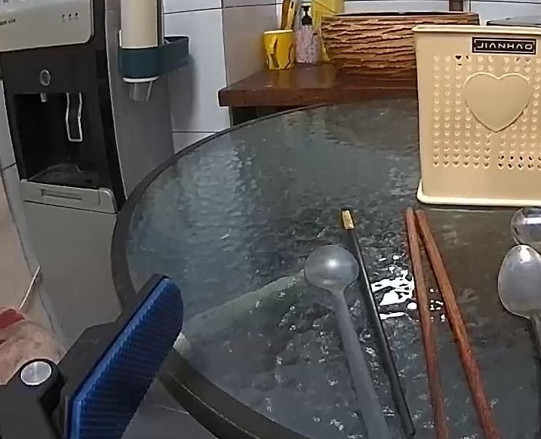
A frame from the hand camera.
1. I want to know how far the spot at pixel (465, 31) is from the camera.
316 millimetres
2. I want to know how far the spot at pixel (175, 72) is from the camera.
1091 millimetres
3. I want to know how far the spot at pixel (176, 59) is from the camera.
944 millimetres
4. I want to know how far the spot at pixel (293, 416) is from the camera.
211 millimetres
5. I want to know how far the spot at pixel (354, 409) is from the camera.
210 millimetres
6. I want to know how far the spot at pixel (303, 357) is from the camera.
249 millimetres
